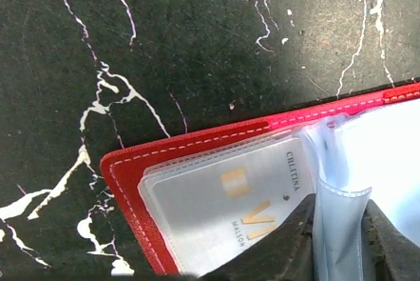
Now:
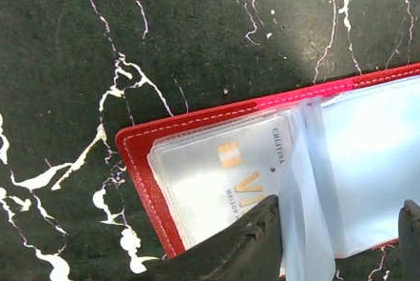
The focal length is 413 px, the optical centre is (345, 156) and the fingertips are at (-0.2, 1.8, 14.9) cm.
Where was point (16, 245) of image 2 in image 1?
out of view
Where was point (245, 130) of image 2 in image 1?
[254, 155]
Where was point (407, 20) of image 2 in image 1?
out of view
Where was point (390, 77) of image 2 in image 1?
out of view
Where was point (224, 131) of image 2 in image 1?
[229, 157]
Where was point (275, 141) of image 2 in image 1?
[289, 166]
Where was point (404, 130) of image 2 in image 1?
out of view
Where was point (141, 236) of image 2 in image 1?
[135, 266]
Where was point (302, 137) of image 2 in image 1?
[322, 161]
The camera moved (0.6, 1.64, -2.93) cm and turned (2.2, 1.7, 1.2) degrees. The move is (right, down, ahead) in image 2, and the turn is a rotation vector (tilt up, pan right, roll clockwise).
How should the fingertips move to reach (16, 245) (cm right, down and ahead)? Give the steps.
In image 1: out of view, so can't triangulate
Depth by eye ≈ 17.6 cm
Right of the camera ≈ -14.3 cm
Down from the camera ≈ 3.8 cm
From the fingertips = (right, down, depth) - fingertips = (-14.3, 3.8, 17.6) - (-0.2, 1.8, 14.9) = (-14.1, 2.0, 2.7) cm
Between the fingers? no
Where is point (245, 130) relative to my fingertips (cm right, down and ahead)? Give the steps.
In image 1: (254, 155)
Lens distortion: small
Without the rotation = (254, 155) rotated by (-2.2, -1.7, -1.2) degrees = (241, 173)
Disparity in y = 173 - 130 = 43 px
Pixels from centre = 173 - 156 = 17 px
Depth = (focal length × move down - pixels from centre × move ahead) / disparity = (413 × 1.64 - 17 × (-2.93)) / 43 = (677.32 - (-49.81)) / 43 = 727.13 / 43 = 16.9 cm
Right of the camera = (x - centre x) × depth / focal length = (245 - 345) × 16.9 / 413 = -4.1 cm
Down from the camera = (y - centre y) × depth / focal length = (130 - 156) × 16.9 / 413 = -1.1 cm
From the fingertips = (right, down, depth) - fingertips = (-4.1, -1.1, 16.9) - (-0.2, 1.8, 14.9) = (-3.9, -2.9, 2.0) cm
Between the fingers? no
